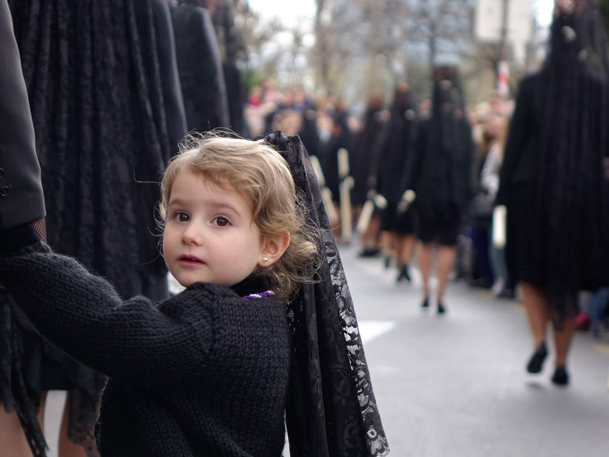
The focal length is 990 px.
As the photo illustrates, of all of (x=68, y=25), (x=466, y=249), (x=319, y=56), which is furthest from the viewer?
(x=319, y=56)

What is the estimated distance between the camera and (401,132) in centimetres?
1180

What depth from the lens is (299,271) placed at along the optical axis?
7.63 ft

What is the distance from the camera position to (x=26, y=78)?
317cm

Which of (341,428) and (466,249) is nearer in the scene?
(341,428)

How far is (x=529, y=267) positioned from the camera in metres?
6.38

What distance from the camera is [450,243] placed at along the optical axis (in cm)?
955

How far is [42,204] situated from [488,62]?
32114mm

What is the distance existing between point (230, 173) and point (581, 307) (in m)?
7.46

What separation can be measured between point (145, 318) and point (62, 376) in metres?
1.39

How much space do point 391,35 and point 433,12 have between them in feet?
10.7

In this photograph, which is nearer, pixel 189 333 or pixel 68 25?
pixel 189 333

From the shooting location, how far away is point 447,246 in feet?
31.4

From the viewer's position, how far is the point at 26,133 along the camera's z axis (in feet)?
7.56

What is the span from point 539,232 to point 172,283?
322 cm

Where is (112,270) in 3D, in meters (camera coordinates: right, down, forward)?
(-0.64, 0.14, 3.29)

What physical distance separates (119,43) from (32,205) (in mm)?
1159

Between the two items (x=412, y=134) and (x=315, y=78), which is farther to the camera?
(x=315, y=78)

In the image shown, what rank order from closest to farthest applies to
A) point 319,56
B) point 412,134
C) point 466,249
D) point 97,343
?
point 97,343, point 412,134, point 466,249, point 319,56

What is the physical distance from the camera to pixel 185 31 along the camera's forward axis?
4.09m

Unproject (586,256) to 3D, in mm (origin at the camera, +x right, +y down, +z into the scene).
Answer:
(1776, 177, 6230)

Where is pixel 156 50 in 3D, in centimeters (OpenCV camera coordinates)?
(-50, -60, 336)

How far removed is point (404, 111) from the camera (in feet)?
39.1
